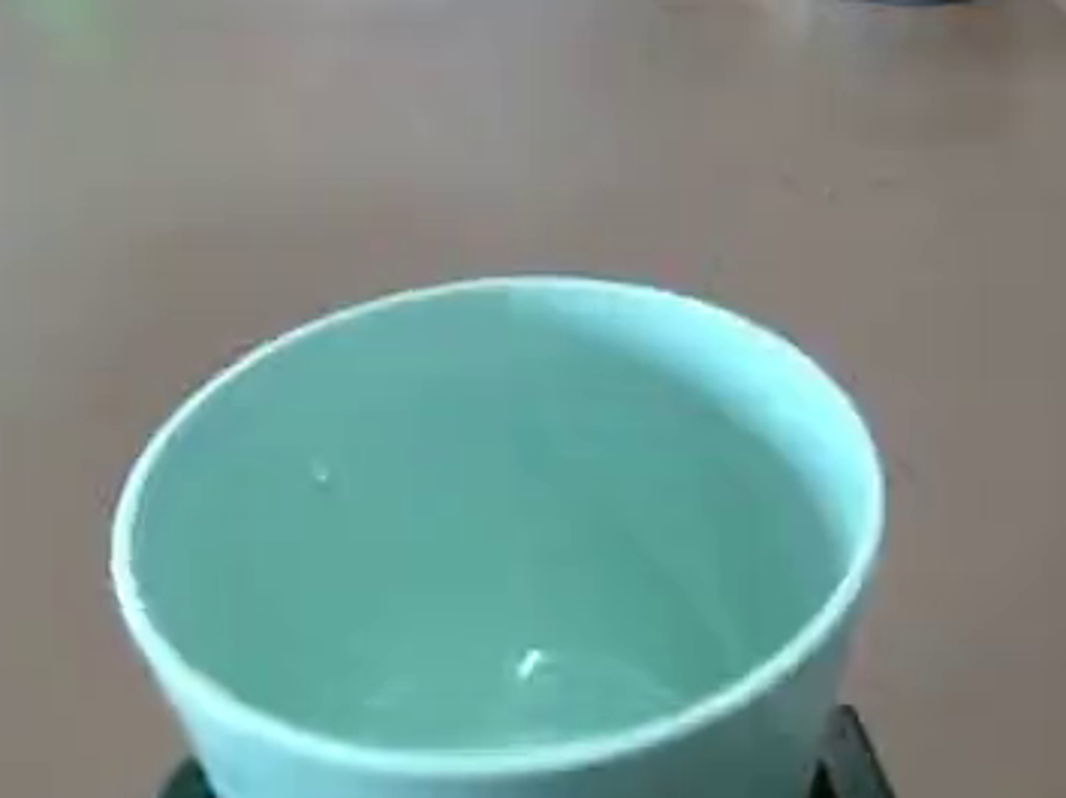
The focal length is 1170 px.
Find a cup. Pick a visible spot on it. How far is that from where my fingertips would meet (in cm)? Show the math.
Where the fingertips would meet: pixel (545, 732), depth ≈ 15.6 cm
Cup: pixel (495, 567), depth ≈ 15.2 cm
Ahead = object depth - fingertip depth = 15.2 - 15.6 = -0.4 cm
Right of the fingertips ≈ -0.6 cm
Down from the fingertips ≈ -2.3 cm
Total distance = √(ahead² + right² + down²) = √((-0.4)² + (-0.6)² + (-2.3)²) = 2.4 cm
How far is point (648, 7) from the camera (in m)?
0.552
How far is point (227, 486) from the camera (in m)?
0.123
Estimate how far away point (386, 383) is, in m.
0.137
